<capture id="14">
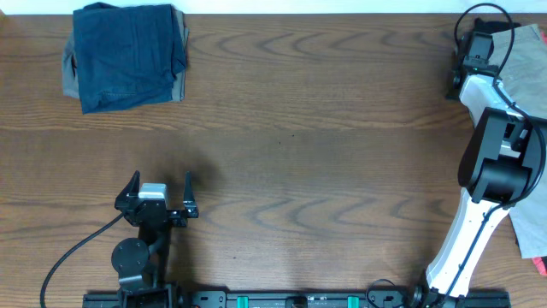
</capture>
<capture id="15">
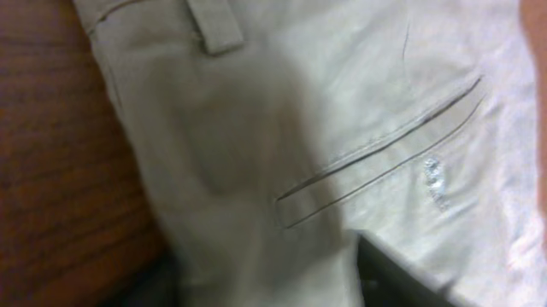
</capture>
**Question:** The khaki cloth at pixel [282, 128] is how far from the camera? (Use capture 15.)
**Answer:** 8.6 cm

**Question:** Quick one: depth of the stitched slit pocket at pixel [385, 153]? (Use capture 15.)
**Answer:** 10.3 cm

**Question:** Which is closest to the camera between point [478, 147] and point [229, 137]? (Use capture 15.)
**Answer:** point [229, 137]

